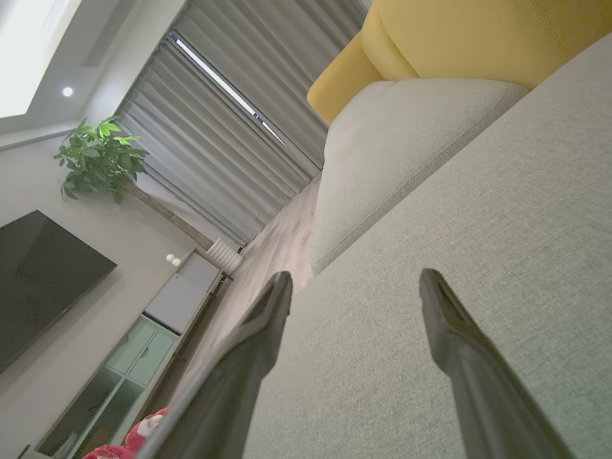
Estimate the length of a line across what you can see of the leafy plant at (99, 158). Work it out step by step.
True size ≈ 67.5 cm
Endpoints: (97, 191), (103, 120)
Size in the image = √((103 - 97)² + (191 - 120)²) = 71 px
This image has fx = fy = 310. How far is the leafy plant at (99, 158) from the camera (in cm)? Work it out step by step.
Distance from the camera = focal length · true size / size in the image = 310 · 67.5 / 71 = 294.7 cm
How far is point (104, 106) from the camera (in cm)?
334.2
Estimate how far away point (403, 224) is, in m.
0.38
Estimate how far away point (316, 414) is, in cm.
26.1
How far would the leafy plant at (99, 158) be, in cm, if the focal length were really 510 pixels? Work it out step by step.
Distance from the camera = focal length · true size / size in the image = 510 · 67.5 / 71 = 484.9 cm
